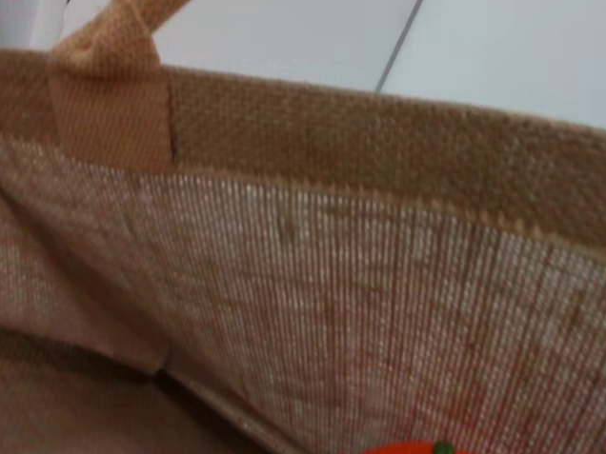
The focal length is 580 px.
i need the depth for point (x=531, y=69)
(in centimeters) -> Around 48.9 centimeters.
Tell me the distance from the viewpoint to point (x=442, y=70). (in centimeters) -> Roughly 58.3 centimeters from the viewpoint.
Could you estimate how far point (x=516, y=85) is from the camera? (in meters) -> The camera is 0.502 meters from point (x=516, y=85).
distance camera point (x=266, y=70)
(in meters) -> Around 0.690 meters.
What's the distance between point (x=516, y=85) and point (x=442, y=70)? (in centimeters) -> About 9.9 centimeters apart.
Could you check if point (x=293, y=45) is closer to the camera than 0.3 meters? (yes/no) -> no
